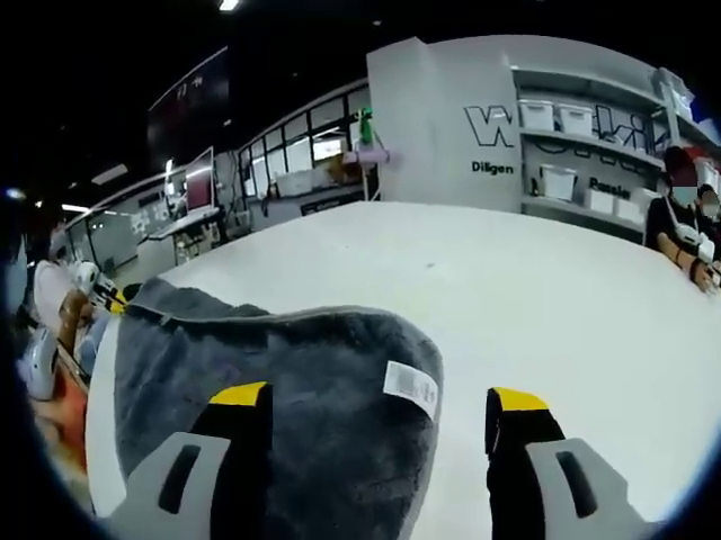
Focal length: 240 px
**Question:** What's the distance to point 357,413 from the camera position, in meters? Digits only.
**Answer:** 0.149

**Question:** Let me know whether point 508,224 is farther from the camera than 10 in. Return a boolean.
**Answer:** true

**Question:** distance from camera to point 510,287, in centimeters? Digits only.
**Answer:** 30.2

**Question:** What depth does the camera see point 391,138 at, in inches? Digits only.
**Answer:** 97.0

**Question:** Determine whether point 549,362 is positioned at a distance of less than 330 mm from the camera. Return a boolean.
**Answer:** true

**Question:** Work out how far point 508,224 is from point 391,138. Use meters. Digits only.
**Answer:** 2.399

